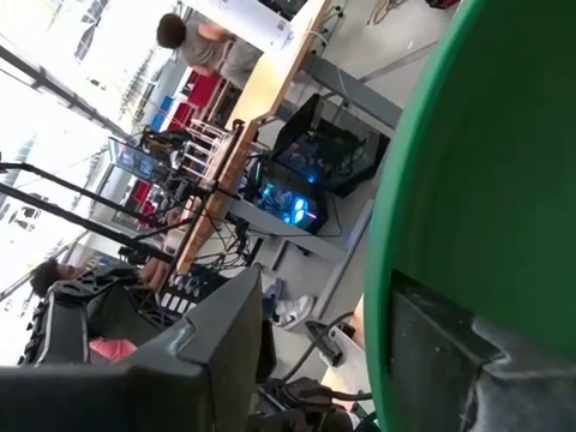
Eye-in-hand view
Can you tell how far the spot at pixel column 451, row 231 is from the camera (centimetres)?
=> Depth: 12.2 cm.
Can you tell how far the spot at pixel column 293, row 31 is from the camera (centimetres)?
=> Depth: 183.0 cm.
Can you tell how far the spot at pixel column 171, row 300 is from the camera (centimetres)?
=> Depth: 192.6 cm.
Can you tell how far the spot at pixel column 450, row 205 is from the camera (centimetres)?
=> Depth: 12.0 cm.
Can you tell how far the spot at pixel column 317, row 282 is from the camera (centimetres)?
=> Depth: 230.2 cm.
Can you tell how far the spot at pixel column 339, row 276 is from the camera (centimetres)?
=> Depth: 212.9 cm.
